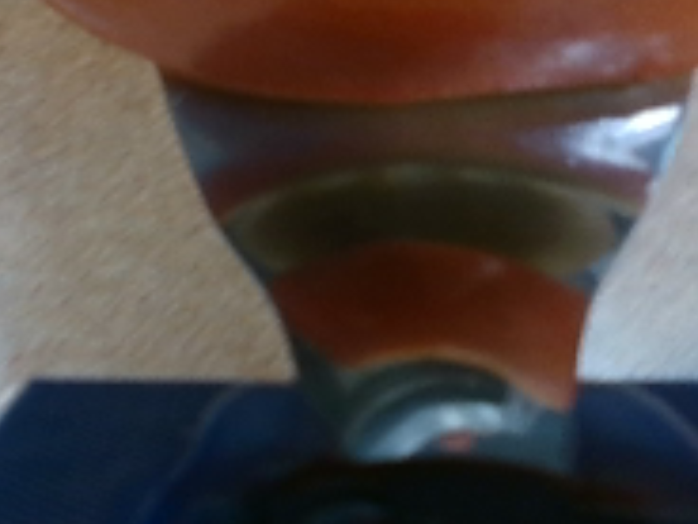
Could you estimate how far the point at (32,119) is from the camera, in centimeters? Just the number.
Answer:
24.5
What distance separates the point at (597,347) from the point at (32,119), in centimeters? Just the number.
Answer:
12.9
Tell me how far into the scene the point at (134,176) sits, measured from the camera. I need it in centimeters. Just the number.
Answer:
24.5
From where the camera stands, is the point at (677,301) or the point at (434,203) closer?
Answer:
point at (434,203)
Report the depth value at the point at (199,298). I need it in centimeters. Just the number.
Answer:
24.2
